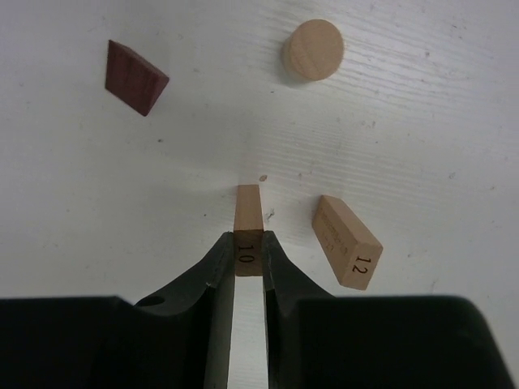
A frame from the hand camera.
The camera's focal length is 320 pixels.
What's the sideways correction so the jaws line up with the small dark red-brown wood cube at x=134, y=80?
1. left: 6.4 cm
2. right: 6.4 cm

1. left: 6.4 cm

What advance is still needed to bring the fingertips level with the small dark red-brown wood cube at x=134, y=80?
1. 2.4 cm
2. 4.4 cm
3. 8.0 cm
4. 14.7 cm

3. 8.0 cm

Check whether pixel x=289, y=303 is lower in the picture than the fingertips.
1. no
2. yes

2. yes

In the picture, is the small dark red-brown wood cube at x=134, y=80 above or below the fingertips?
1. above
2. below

1. above

